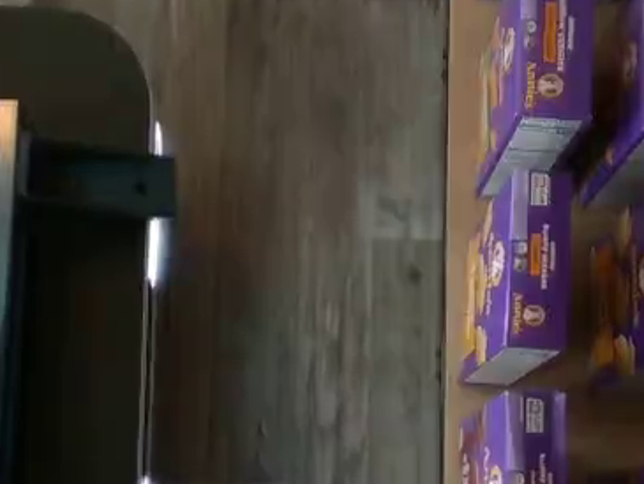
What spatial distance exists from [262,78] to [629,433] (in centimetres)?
51.6

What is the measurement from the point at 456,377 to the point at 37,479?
0.421 m

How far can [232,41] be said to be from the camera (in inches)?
44.92

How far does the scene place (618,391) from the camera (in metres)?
0.949

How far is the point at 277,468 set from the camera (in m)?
1.015

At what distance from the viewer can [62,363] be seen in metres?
0.704

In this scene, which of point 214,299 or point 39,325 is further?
point 214,299

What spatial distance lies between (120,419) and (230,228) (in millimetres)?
406

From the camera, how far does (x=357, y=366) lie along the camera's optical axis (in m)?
1.046

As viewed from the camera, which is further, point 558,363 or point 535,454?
point 558,363

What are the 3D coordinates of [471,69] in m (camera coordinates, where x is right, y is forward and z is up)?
(0.148, 1.055, 0.169)

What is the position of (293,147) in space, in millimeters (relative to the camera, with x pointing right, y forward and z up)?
(-29, 1108, 97)

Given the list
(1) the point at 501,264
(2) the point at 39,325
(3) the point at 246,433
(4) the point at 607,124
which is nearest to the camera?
(2) the point at 39,325

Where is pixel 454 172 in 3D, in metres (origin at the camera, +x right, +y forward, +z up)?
(0.129, 1.040, 0.068)

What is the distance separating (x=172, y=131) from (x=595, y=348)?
47.9 centimetres

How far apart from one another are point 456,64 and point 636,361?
36.9 centimetres

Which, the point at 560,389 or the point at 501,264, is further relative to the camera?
the point at 560,389

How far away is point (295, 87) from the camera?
1128mm

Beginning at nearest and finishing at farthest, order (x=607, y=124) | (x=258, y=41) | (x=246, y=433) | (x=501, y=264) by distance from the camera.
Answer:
(x=501, y=264)
(x=607, y=124)
(x=246, y=433)
(x=258, y=41)

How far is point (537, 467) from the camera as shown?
75.4cm

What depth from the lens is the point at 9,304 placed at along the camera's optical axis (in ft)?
2.138

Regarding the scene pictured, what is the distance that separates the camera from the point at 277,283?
1.067 m

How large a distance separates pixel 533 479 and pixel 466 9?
52.1 centimetres
